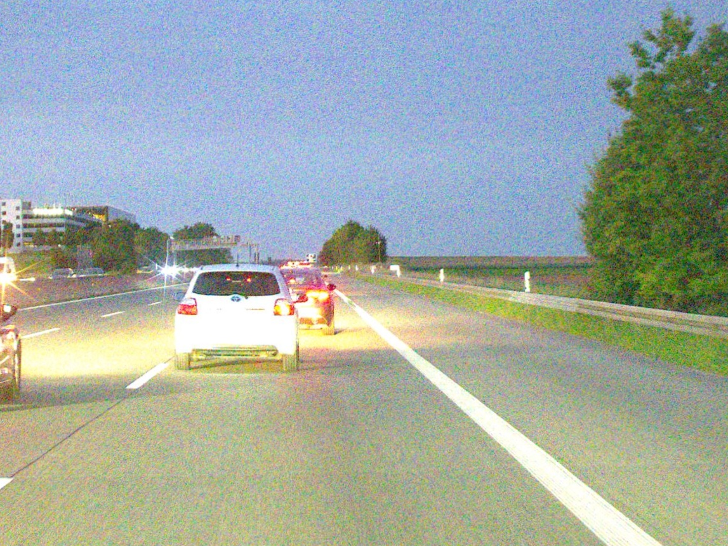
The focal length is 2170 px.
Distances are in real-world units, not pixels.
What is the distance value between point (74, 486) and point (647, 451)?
17.1ft

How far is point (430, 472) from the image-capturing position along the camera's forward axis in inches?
631

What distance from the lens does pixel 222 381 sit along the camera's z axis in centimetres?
2823

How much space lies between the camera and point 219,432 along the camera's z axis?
781 inches

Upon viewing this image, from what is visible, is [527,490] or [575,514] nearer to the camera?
[575,514]

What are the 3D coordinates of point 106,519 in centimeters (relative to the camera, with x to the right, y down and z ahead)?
(-155, 147, 1302)

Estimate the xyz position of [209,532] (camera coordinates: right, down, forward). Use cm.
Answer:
(-88, 147, 1237)

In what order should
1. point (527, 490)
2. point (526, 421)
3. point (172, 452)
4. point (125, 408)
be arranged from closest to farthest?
point (527, 490), point (172, 452), point (526, 421), point (125, 408)

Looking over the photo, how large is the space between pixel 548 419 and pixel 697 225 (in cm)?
3242

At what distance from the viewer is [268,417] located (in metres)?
21.7

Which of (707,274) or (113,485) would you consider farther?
(707,274)

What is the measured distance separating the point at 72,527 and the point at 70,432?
7056mm

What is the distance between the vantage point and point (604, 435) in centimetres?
1931

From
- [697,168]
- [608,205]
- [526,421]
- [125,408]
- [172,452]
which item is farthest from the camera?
[608,205]

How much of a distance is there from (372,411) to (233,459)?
5.82 meters

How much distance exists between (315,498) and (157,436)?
5.05m

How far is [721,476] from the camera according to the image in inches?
622

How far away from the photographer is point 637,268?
2379 inches

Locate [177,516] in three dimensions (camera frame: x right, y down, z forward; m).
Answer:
(-1.13, 1.46, 13.11)

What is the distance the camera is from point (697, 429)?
2029 cm

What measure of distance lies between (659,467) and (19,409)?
848 centimetres

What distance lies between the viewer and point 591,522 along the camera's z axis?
42.3 feet

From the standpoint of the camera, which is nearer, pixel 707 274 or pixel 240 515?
pixel 240 515
